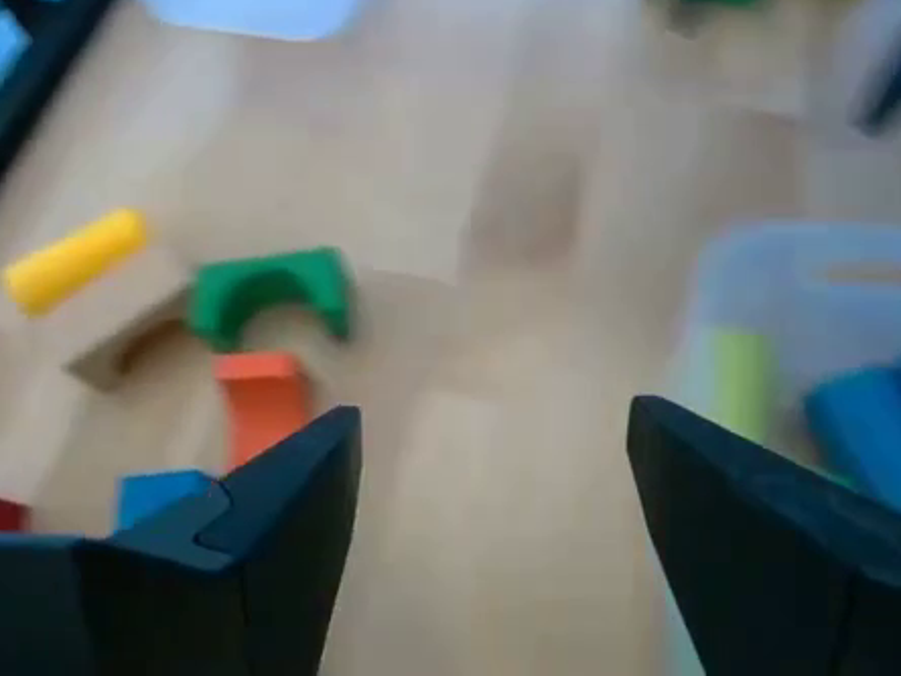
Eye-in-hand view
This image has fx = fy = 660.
Q: Which way would a fan aimed from the yellow cylinder @ (74, 258) at the green arch push the air, left or right as seen by the camera?
A: right
Q: Suppose a light puff of air blows the yellow cylinder @ (74, 258) slightly toward the camera's left. Do the yellow cylinder @ (74, 258) and the green arch end up closer together or further apart?
A: further apart
